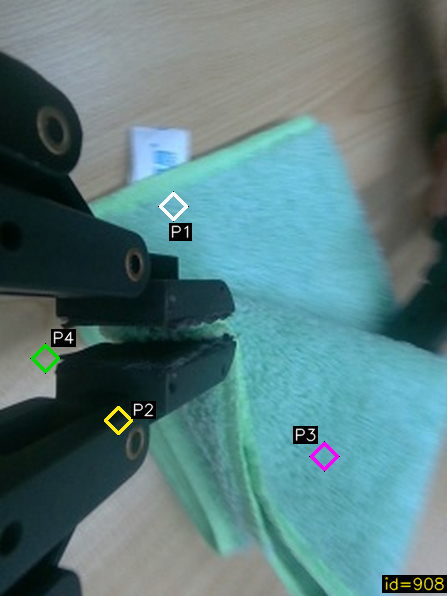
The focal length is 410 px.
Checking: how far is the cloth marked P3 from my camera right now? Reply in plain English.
Close to 5.5 inches.
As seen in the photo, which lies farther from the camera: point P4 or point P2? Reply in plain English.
Point P4.
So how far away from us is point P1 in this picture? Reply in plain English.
5.7 inches from the camera.
